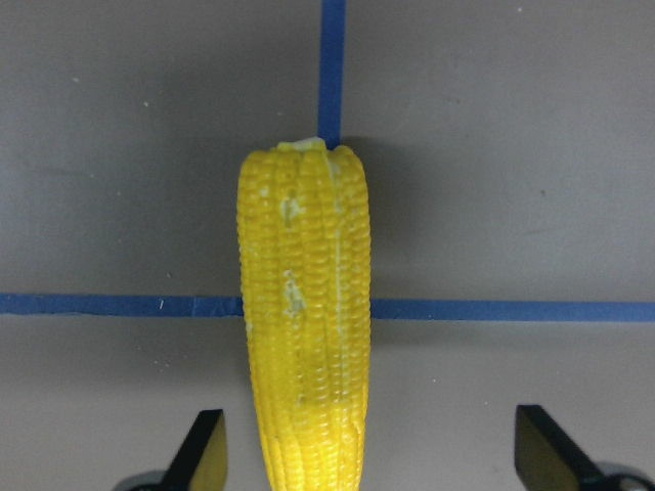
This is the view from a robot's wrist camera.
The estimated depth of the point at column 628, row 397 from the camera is 22.7 cm.
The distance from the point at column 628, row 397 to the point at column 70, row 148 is 27.7 cm.
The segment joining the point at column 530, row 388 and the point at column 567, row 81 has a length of 13.8 cm.
